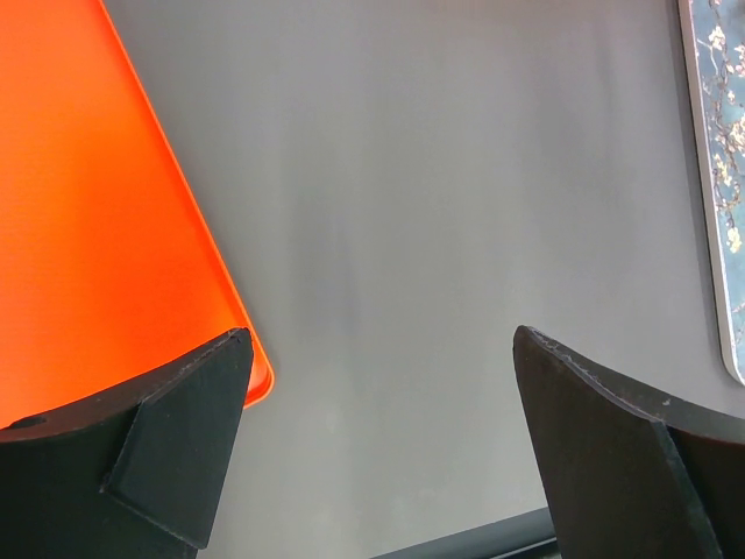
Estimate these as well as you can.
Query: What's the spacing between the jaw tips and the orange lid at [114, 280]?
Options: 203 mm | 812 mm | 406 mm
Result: 203 mm
